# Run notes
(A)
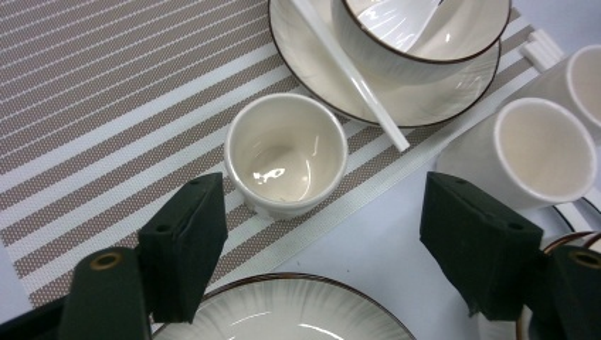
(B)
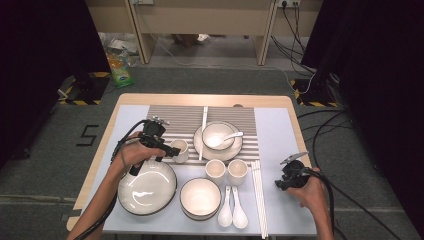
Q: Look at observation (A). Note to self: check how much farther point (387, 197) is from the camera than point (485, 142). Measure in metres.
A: about 0.049 m
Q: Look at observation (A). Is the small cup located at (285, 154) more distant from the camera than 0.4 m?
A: no
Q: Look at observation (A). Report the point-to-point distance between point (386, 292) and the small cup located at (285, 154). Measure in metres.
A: about 0.119 m
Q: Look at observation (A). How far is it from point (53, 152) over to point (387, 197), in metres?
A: about 0.235 m
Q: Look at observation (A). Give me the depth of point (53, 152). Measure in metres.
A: about 0.207 m
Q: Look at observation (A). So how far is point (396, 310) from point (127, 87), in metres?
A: about 0.249 m
